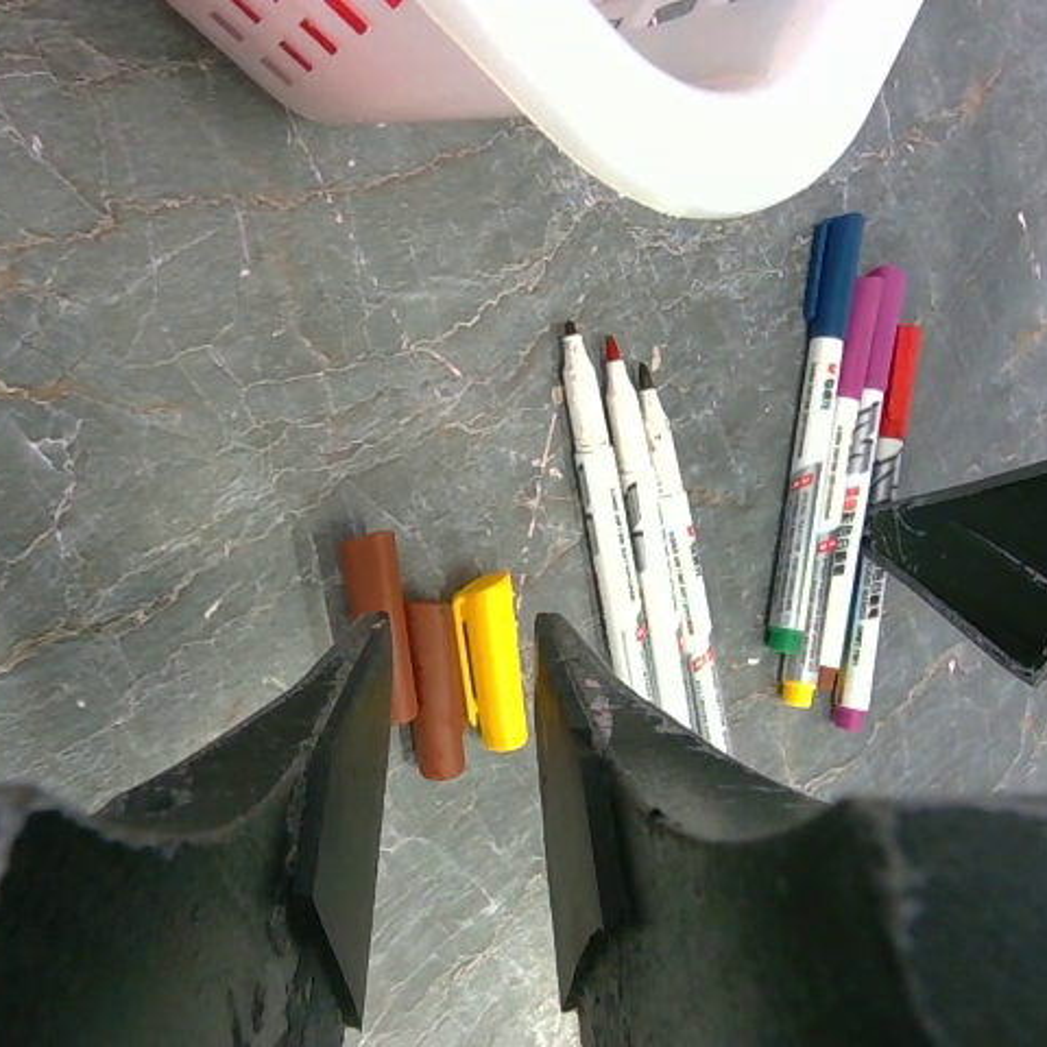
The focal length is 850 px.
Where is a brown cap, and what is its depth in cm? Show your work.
Location: (439, 729)
Edges: (433, 603), (442, 780)
Size in pixels = √((442 − 433)² + (780 − 603)²) = 177 px
Real size ≈ 4.1 cm
Depth = focal length × real size ÷ size in pixels = 850 × 4.1 ÷ 177 = 19.7 cm
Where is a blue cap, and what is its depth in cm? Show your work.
Location: (840, 234)
Edges: (824, 334), (841, 218)
Size in pixels = √((841 − 824)² + (334 − 218)²) = 117 px
Real size ≈ 3.7 cm
Depth = focal length × real size ÷ size in pixels = 850 × 3.7 ÷ 117 = 26.9 cm
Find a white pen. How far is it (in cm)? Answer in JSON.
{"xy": [598, 478], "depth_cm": 21.4}
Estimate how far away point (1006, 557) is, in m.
0.24
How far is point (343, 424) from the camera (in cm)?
18.4
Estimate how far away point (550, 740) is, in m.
0.11
